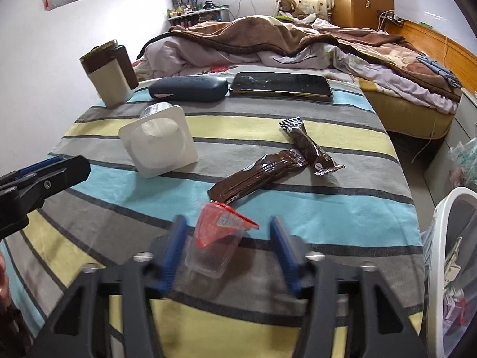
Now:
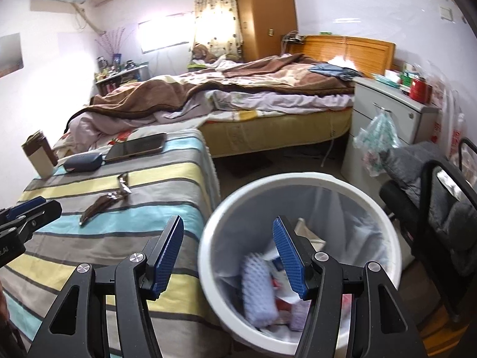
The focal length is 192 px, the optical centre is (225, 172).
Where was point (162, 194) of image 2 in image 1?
[381, 179]
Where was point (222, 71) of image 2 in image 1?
[319, 29]
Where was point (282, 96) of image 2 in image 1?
[398, 76]
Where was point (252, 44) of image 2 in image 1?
[346, 10]
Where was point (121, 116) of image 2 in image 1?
[217, 48]
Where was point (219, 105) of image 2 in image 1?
[337, 63]
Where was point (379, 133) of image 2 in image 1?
[474, 156]
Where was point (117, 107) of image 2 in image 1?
[213, 36]
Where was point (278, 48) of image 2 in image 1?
[375, 23]
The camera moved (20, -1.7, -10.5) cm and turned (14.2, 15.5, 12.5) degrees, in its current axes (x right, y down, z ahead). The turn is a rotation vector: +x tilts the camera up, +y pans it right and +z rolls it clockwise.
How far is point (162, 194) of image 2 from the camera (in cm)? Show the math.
Match in image 1: (381, 179)
Lens distortion: too large to triangulate
Depth ≈ 27.1 cm
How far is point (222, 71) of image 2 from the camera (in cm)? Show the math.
Match in image 1: (319, 29)
Lens distortion: too large to triangulate
Depth ≈ 158.4 cm
